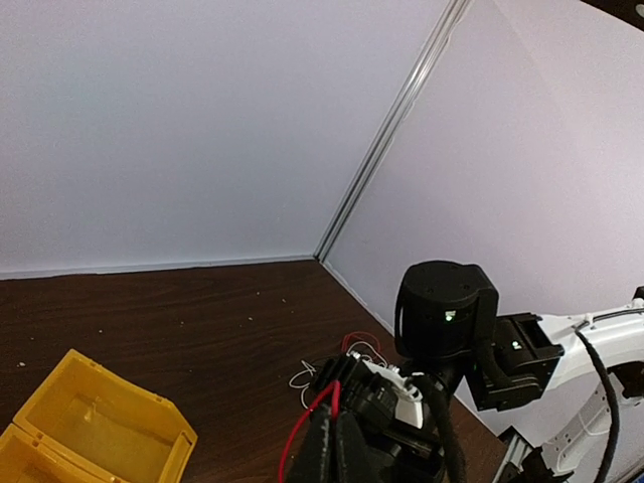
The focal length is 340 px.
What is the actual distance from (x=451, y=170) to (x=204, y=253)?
1.962 ft

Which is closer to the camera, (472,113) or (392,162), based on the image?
(472,113)

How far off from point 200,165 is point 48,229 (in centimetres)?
30.0

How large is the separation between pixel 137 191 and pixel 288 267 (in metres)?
0.429

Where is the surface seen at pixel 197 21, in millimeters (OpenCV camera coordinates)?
(-202, -350, 407)

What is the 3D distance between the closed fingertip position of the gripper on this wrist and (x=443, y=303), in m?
0.143

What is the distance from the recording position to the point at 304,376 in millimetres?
560

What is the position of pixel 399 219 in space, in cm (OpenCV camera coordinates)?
(17.7, -8.1, 85.1)

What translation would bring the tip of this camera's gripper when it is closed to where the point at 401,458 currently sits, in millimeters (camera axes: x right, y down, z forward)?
(45, 80, 95)

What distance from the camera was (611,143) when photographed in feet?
1.675

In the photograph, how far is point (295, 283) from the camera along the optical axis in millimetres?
800

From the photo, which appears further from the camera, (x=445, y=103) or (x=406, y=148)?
(x=406, y=148)

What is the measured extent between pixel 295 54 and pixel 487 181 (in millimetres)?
490

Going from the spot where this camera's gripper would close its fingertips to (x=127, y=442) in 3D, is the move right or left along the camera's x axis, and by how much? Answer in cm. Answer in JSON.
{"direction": "left", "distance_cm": 24.7}

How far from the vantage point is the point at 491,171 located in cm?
69.2

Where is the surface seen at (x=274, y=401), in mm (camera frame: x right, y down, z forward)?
(-88, 233, 486)

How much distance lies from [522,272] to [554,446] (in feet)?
1.234

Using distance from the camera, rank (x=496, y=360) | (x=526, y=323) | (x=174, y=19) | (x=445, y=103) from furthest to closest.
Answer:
(x=445, y=103) > (x=174, y=19) > (x=526, y=323) > (x=496, y=360)

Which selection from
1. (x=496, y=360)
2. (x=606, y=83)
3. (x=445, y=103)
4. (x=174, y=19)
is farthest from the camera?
(x=445, y=103)

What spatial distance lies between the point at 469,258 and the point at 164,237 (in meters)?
0.659

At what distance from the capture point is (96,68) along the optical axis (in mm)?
351

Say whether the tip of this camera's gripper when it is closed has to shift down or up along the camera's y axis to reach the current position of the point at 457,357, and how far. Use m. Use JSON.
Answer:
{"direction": "down", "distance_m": 0.030}

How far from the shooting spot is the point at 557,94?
22.61 inches

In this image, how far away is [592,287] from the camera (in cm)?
55.4

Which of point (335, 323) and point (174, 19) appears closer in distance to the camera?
point (174, 19)

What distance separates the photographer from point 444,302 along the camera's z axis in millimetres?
214

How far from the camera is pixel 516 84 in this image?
0.633m
